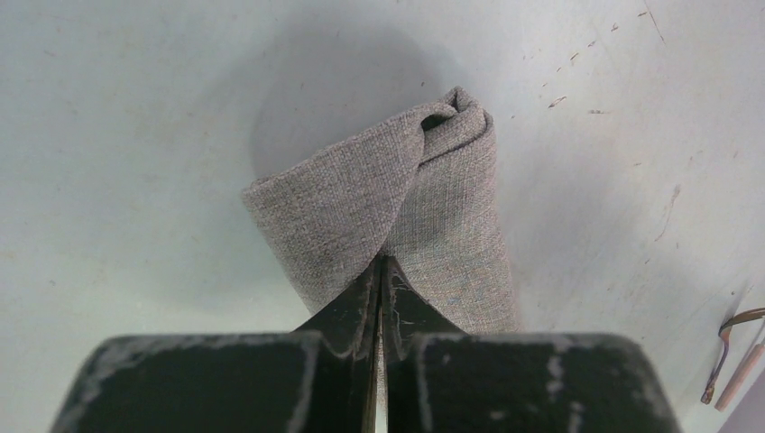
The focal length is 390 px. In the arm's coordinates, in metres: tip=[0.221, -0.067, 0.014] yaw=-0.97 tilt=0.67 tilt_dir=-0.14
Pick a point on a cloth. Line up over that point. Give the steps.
Cloth: pixel (389, 194)
Spot straight below the gripper: (368, 252)
Error right in the image ≈ -0.001 m
Error up in the image ≈ 0.032 m
Image right, in the arm's axes = (cos(yaw), sin(yaw)) = (cos(-0.97), sin(-0.97)) = (0.565, -0.825)
Image up, in the arm's axes = (-sin(yaw), cos(yaw)) = (0.825, 0.565)
Move = error right × image right + error up × image up = -0.001 × (0.565, -0.825) + 0.032 × (0.825, 0.565) = (0.026, 0.019) m
Target = tip + move = (0.221, -0.067) + (0.026, 0.019) = (0.247, -0.048) m
Length of the move = √(0.026² + 0.019²) = 0.032 m
Lined up before moving (within 0.02 m)? 0.032 ≥ 0.02, so no
